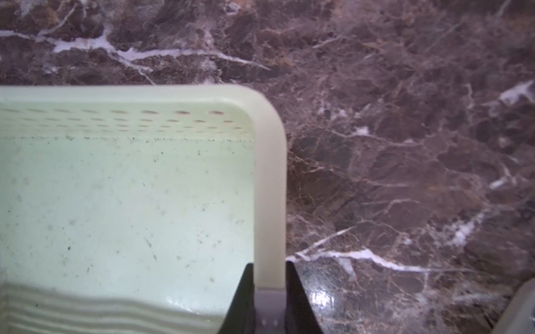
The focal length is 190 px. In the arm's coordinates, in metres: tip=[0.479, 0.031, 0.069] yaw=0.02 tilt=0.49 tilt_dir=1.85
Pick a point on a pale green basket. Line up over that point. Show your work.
Pale green basket: pixel (143, 175)
Spot straight below the gripper: (266, 274)
Offset right in the image ≈ -0.111 m
Offset up in the image ≈ 0.044 m
Image right, in the arm's axes = (cos(yaw), sin(yaw)) = (cos(0.02), sin(0.02)) = (1.000, 0.020)
Image up, in the arm's axes = (-sin(yaw), cos(yaw)) = (-0.020, 1.000)
Move = offset right × image right + offset up × image up = -0.111 × (1.000, 0.020) + 0.044 × (-0.020, 1.000) = (-0.112, 0.042) m
New position = tip + move = (0.479, 0.031) + (-0.112, 0.042) = (0.367, 0.073) m
Distance to move = √((-0.112)² + 0.042²) = 0.120 m
Lined up to begin with (within 0.02 m)? 0.120 ≥ 0.02, so no
